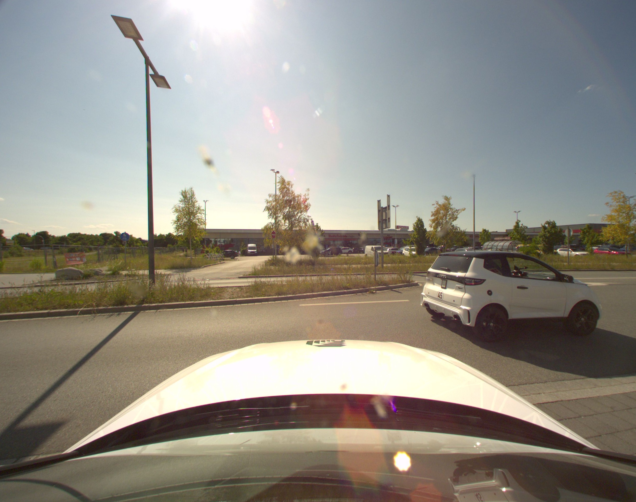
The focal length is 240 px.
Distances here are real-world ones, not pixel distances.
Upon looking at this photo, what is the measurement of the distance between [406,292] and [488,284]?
53.6 inches

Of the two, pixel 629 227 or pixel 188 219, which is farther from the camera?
pixel 629 227

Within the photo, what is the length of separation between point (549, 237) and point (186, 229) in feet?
132

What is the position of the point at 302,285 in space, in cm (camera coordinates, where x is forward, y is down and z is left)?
(771, 116, 65)

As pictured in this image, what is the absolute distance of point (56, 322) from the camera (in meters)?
4.91

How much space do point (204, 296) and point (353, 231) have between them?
6206 centimetres

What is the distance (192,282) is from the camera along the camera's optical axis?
720 centimetres

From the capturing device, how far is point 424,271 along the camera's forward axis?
426cm

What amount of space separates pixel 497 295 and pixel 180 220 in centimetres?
2248

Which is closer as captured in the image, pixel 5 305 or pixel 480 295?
pixel 480 295

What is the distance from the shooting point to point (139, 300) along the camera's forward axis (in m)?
6.19

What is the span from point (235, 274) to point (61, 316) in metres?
8.51

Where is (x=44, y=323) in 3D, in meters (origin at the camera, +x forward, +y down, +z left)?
(4.92, 1.50, 5.75)

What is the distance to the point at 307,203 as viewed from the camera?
2287cm

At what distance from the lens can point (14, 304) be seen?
19.4 ft

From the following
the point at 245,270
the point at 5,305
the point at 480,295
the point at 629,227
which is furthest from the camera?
the point at 629,227

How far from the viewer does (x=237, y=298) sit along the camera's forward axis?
6.67m

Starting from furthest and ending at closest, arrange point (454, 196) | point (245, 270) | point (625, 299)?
1. point (454, 196)
2. point (245, 270)
3. point (625, 299)

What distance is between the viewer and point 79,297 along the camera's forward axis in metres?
6.39

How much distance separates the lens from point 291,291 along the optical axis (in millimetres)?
7191

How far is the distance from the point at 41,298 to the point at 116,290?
1.78 m

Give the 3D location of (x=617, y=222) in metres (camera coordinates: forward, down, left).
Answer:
(24.14, -2.67, -29.94)
